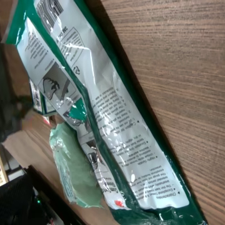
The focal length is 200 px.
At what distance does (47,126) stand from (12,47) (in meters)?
0.16

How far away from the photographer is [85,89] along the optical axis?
0.633ft

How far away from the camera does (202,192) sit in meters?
0.15

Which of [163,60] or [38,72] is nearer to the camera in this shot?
[163,60]

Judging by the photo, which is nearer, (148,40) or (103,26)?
(148,40)

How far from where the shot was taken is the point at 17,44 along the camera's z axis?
0.848 ft

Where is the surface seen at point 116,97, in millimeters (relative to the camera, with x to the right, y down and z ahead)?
(3, -13, 173)

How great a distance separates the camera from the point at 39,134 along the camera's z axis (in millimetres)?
417

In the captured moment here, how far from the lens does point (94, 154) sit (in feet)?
0.79

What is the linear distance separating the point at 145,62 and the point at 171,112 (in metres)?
0.04

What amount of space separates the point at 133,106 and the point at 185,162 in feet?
0.20

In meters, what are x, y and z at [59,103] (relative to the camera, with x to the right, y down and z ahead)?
(-0.062, -0.010, 0.248)

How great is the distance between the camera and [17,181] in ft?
0.29

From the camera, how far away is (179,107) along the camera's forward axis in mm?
146

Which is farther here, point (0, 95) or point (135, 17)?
point (0, 95)

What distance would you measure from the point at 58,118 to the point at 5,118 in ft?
0.23

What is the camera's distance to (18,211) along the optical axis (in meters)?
0.09
